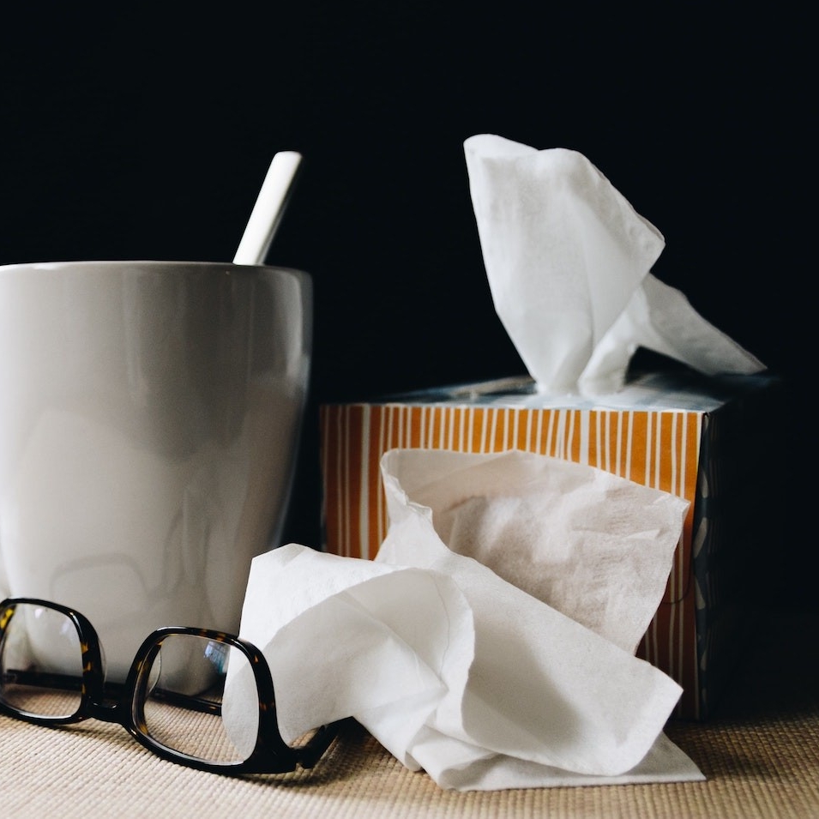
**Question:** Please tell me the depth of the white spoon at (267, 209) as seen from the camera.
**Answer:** 52 centimetres

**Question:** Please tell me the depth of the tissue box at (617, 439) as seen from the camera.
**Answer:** 47 centimetres

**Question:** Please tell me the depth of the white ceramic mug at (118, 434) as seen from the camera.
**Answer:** 47 centimetres

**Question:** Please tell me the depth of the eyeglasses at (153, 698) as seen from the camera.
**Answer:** 46 centimetres

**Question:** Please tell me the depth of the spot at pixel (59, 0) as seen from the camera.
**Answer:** 61 centimetres

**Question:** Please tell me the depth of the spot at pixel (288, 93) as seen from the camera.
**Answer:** 61 centimetres

